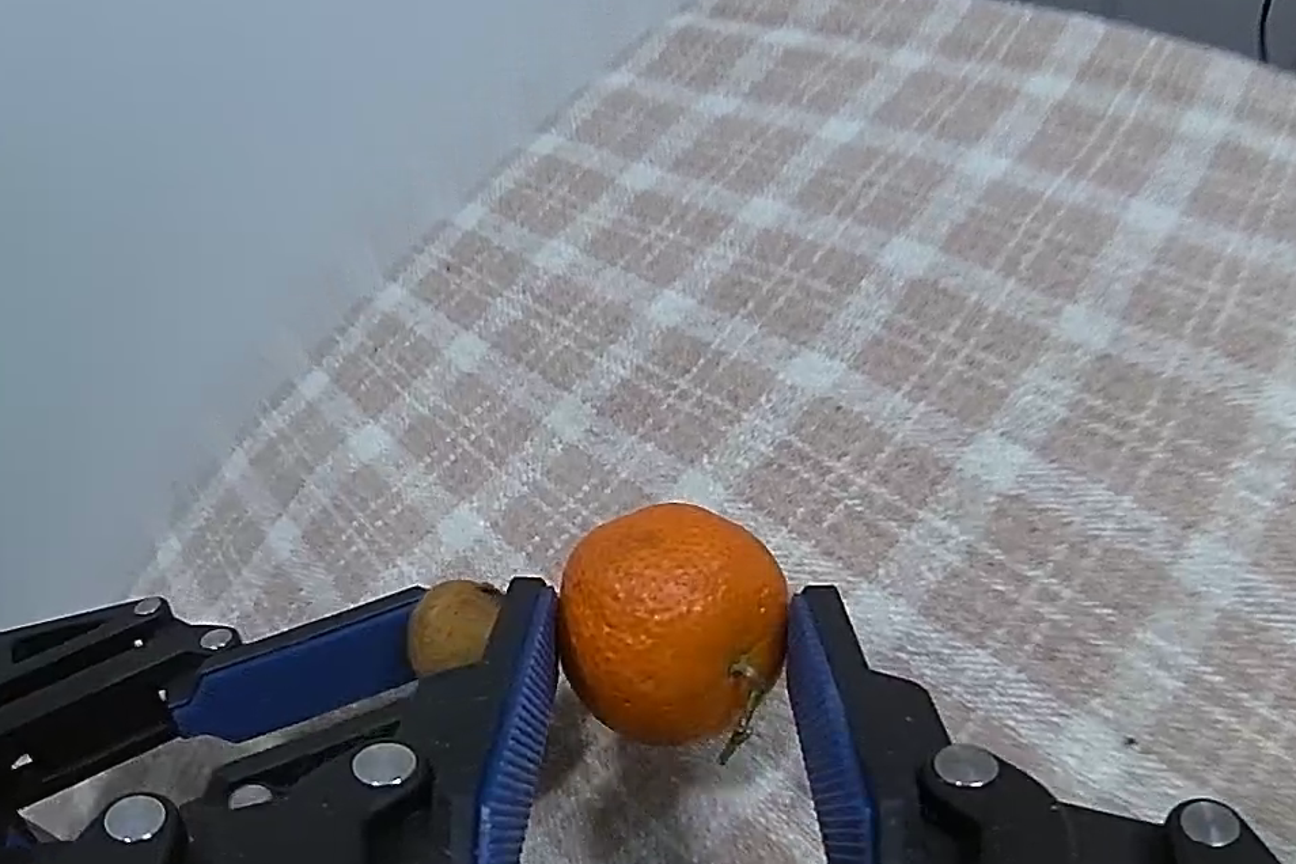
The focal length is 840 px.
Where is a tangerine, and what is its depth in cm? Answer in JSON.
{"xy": [669, 594], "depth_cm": 11.5}
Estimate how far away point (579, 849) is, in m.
0.144
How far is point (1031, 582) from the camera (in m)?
0.141
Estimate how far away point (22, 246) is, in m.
0.200
